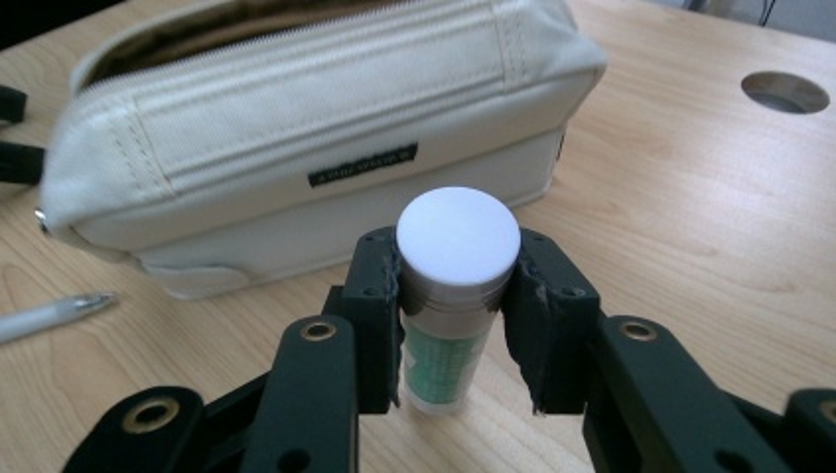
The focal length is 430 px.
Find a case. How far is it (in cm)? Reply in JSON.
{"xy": [316, 127], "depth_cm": 13.4}
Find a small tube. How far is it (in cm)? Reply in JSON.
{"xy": [458, 231], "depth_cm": 9.0}
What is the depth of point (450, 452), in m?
0.161
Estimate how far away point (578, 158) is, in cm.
25.4
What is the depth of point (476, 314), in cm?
9.2
